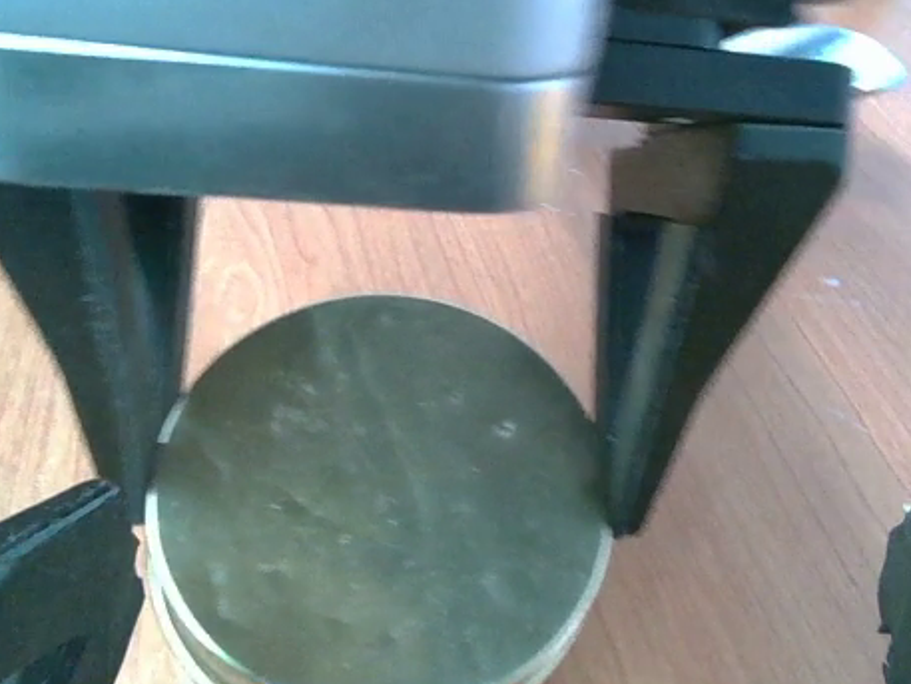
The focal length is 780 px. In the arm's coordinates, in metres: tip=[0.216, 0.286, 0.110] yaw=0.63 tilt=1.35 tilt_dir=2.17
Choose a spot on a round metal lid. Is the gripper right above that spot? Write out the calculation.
Round metal lid: pixel (377, 531)
Going straight down, the gripper lands at: (477, 674)
Gap right in the picture ≈ -0.019 m
Gap up in the picture ≈ 0.021 m
Picture right, in the arm's axes = (cos(yaw), sin(yaw)) = (cos(0.63), sin(0.63)) = (0.808, 0.589)
Picture up, in the arm's axes = (-sin(yaw), cos(yaw)) = (-0.589, 0.808)
Move = gap right × picture right + gap up × picture up = -0.019 × (0.808, 0.589) + 0.021 × (-0.589, 0.808) = (-0.028, 0.006) m
Goal = tip + move = (0.216, 0.286) + (-0.028, 0.006) = (0.188, 0.292) m
Distance to move = √((-0.028)² + 0.006²) = 0.029 m
Lined up (within 0.02 m)? 0.029 ≥ 0.02, so no
